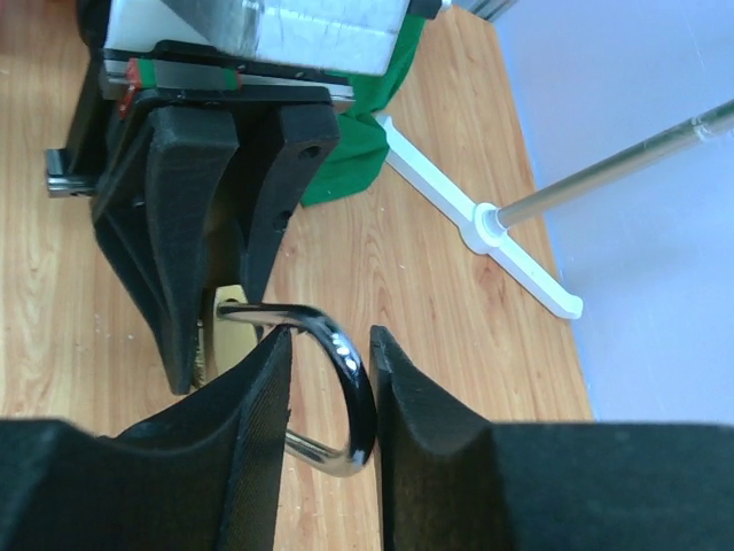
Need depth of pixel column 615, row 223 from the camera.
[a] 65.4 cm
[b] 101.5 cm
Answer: a
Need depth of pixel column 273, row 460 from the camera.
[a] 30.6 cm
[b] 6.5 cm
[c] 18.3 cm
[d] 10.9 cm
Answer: d
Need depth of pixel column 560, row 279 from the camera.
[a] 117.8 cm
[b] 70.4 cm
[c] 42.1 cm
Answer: b
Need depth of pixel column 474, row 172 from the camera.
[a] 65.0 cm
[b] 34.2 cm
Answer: a
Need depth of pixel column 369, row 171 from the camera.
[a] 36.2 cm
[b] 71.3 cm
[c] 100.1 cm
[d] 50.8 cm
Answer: d
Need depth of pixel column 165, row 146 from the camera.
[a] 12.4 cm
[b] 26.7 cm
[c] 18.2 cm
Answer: a
